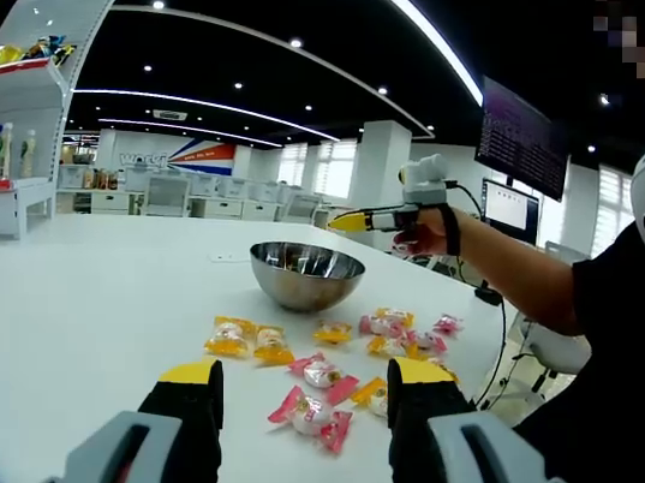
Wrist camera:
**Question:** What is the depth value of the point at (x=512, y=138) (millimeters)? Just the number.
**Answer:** 722

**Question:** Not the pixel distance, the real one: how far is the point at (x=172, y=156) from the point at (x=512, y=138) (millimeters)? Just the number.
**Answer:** 7294

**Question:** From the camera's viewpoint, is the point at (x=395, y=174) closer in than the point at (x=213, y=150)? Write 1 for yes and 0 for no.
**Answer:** 1

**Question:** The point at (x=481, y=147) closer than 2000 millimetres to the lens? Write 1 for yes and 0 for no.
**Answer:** 1

